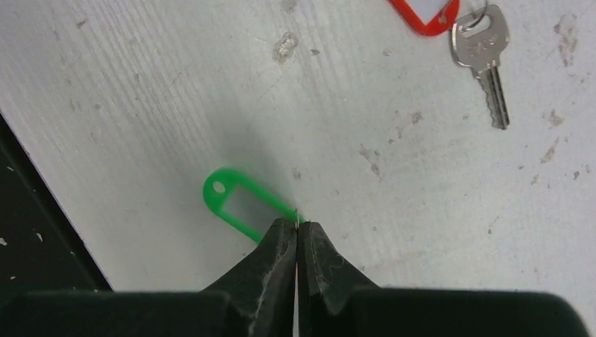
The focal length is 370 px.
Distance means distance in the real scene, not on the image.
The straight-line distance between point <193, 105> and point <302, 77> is 4.4 centimetres.
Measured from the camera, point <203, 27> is 14.1 centimetres away.
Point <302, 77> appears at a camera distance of 15.1 centimetres.
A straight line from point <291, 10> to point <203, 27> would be 3.4 centimetres long.
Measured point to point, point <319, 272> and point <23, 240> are 13.6 centimetres apart.
